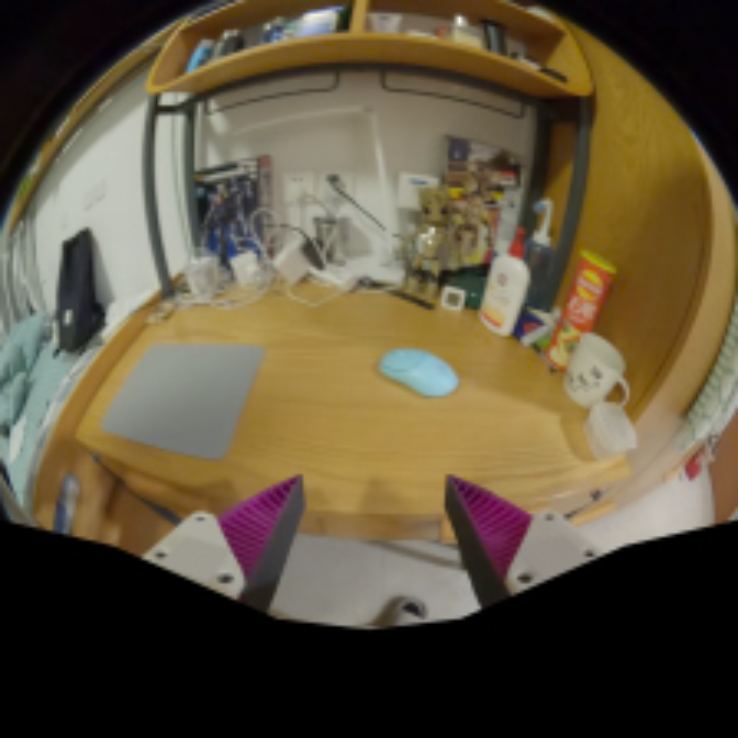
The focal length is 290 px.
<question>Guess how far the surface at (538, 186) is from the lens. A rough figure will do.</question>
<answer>506mm.</answer>
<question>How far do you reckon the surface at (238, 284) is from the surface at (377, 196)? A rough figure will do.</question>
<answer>397mm.</answer>
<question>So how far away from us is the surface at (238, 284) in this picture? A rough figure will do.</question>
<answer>624mm.</answer>
